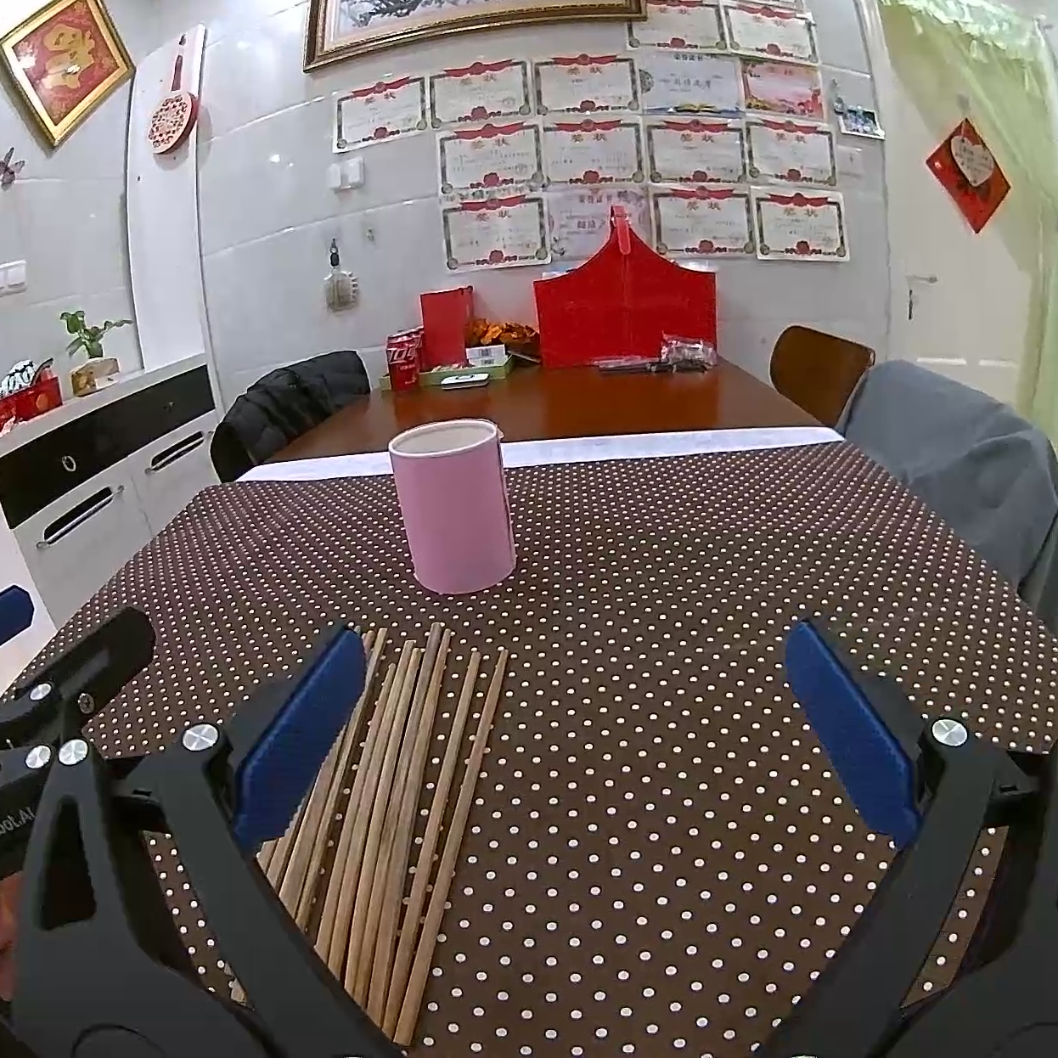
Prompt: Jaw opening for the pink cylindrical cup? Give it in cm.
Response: 7.5 centimeters

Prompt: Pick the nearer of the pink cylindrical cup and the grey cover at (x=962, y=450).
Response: the pink cylindrical cup

